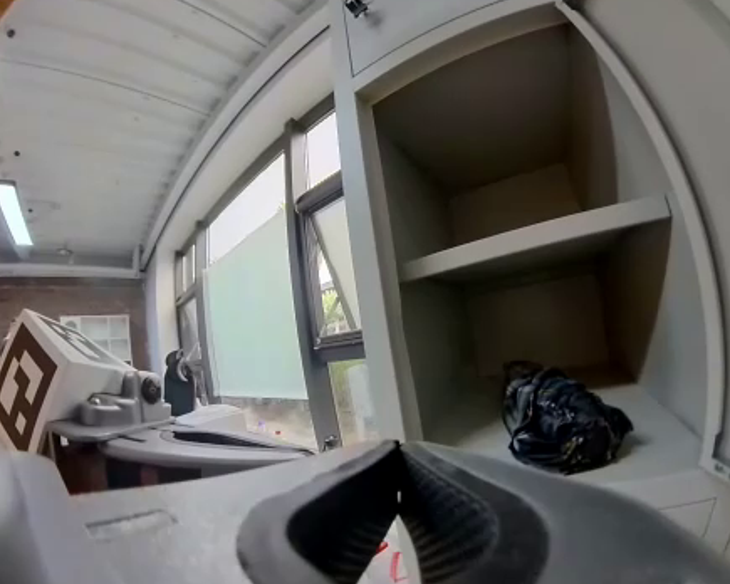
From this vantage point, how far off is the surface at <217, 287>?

Close to 2.408 m.

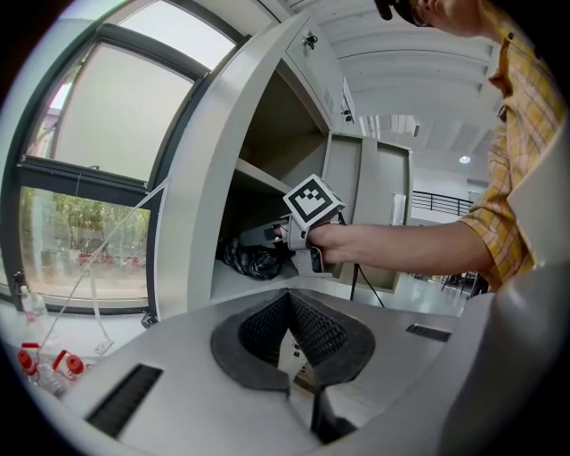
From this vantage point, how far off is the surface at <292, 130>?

Close to 0.400 m.

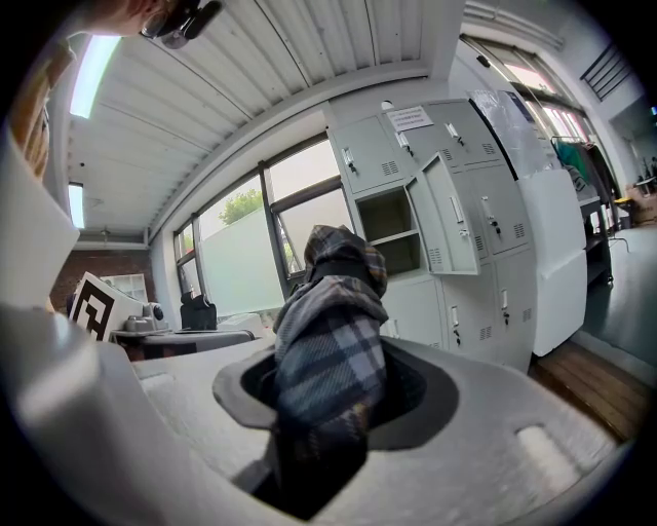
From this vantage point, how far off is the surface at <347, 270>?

Close to 0.113 m.

